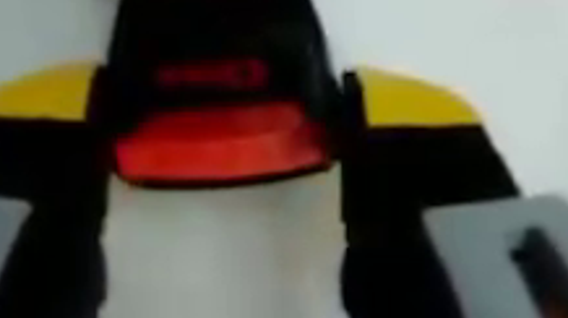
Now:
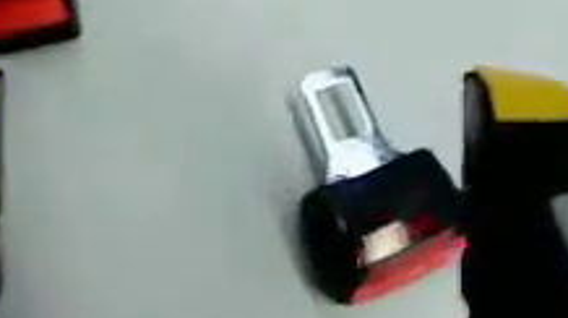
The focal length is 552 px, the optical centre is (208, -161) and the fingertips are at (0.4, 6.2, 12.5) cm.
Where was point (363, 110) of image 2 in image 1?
out of view
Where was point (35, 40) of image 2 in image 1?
[277, 177]
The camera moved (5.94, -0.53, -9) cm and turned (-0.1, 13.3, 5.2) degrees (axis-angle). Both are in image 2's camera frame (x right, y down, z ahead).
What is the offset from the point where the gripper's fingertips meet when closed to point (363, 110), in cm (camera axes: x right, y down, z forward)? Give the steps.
In image 1: out of view, so can't triangulate
Depth by eye ~ 18.4 cm
Right of the camera ~ 5.8 cm
Down from the camera ~ 10.2 cm
From the fingertips = (right, down, depth) - fingertips = (5.8, 10.2, 18.4) - (0.4, 6.2, 12.5) = (5.4, 4.0, 5.9) cm
Between the fingers? no
